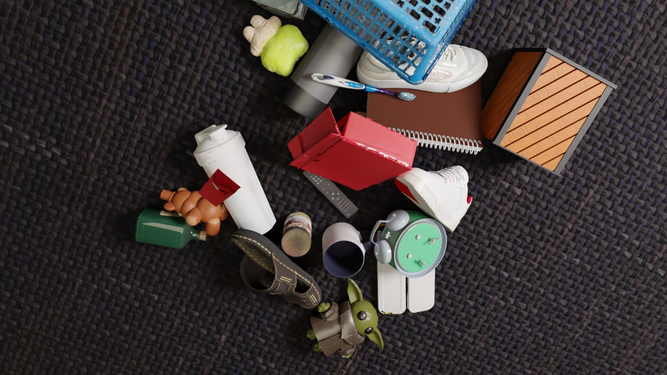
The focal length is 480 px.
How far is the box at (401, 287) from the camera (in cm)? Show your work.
Edge pixels: (377, 288), (434, 288)
True span ≈ 12.2 cm
Apparent span = 434 - 377 = 57 px
Depth = focal length · true span / apparent span = 480 · 12.2 / 57 = 102.7 cm
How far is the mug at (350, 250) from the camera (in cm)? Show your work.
Edge pixels: (345, 222), (345, 278)
True span ≈ 11.1 cm
Apparent span = 278 - 222 = 56 px
Depth = focal length · true span / apparent span = 480 · 11.1 / 56 = 95.1 cm
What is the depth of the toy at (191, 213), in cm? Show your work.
Edge pixels: (161, 191), (220, 222)
True span ≈ 13.1 cm
Apparent span = √((220 - 161)² + (222 - 191)²) = 67 px
Depth = focal length · true span / apparent span = 480 · 13.1 / 67 = 93.9 cm
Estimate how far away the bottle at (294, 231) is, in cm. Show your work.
Edge pixels: (297, 211), (295, 257)
True span ≈ 8.9 cm
Apparent span = √((297 - 295)² + (257 - 211)²) = 46 px
Depth = focal length · true span / apparent span = 480 · 8.9 / 46 = 92.9 cm
